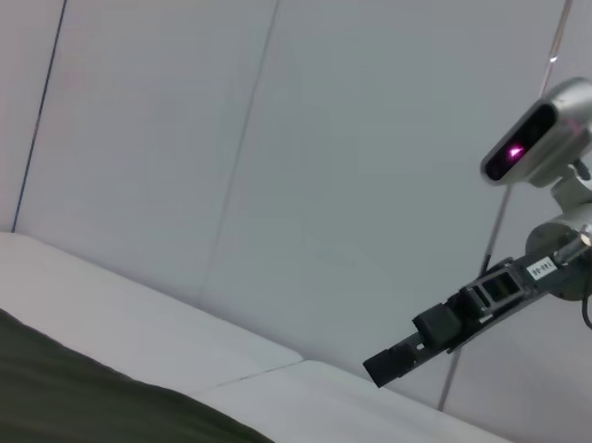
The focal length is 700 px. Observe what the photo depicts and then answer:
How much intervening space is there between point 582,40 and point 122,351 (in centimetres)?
61.2

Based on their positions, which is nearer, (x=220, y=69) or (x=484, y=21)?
(x=484, y=21)

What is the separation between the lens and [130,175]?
108.5 centimetres

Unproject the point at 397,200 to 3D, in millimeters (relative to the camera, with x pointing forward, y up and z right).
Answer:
(891, 27, 128)

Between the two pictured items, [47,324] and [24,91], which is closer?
[47,324]

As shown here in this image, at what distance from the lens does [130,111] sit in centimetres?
108.7

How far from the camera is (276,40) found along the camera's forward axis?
38.50 inches

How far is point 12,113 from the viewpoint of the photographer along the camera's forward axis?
1108mm

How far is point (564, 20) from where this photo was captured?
0.810m

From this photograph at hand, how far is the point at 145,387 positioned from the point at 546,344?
450 millimetres

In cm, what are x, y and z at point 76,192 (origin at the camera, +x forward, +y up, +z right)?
(113.1, 4.8, -35.6)

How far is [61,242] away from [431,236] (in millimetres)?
616

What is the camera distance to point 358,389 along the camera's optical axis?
847 millimetres

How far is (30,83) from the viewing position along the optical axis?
1.123 m

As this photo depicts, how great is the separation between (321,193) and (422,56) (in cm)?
21.6

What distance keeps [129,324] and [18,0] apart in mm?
549

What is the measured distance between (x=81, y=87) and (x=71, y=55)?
2.24 inches

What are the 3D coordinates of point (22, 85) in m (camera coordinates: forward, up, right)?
(1.111, 0.216, -0.433)

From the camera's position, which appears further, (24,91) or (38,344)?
(24,91)

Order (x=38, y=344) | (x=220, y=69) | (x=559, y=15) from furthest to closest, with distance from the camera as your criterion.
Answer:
(x=220, y=69)
(x=559, y=15)
(x=38, y=344)

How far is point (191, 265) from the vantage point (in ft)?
3.394

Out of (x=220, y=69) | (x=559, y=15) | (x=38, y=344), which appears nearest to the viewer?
(x=38, y=344)

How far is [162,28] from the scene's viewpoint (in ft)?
3.493
